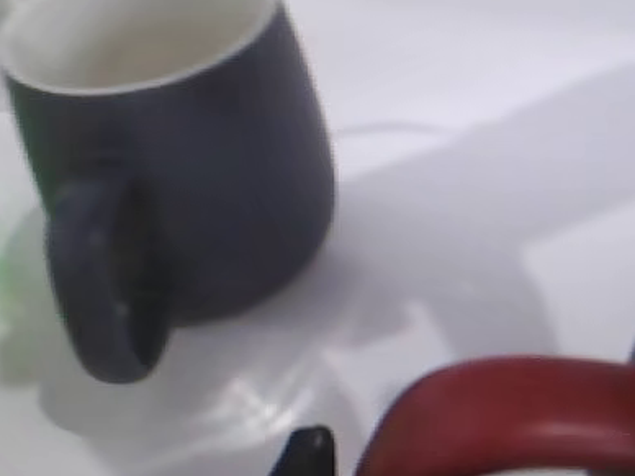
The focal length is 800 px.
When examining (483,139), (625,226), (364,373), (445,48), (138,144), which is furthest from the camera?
(445,48)

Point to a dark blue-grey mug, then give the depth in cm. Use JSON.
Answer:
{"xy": [172, 152], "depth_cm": 20.1}

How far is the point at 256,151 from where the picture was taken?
213mm

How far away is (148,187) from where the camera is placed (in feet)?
0.67

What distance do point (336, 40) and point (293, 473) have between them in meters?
0.28

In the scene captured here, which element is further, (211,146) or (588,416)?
(211,146)

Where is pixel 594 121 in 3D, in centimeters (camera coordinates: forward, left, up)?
(29.0, -10.0, 4.2)

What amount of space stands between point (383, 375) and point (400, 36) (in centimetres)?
18.3

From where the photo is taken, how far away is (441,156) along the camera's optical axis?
0.29 m

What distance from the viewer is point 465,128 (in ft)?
0.98

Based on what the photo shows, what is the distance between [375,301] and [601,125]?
4.44 inches

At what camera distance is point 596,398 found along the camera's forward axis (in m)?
0.08

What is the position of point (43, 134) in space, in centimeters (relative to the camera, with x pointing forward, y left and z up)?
(20.6, 6.8, 2.6)

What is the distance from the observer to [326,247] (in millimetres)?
262

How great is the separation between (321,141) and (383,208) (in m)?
0.04

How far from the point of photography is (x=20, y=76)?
206 mm

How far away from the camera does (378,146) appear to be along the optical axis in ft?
0.98

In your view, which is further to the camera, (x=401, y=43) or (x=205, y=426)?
(x=401, y=43)
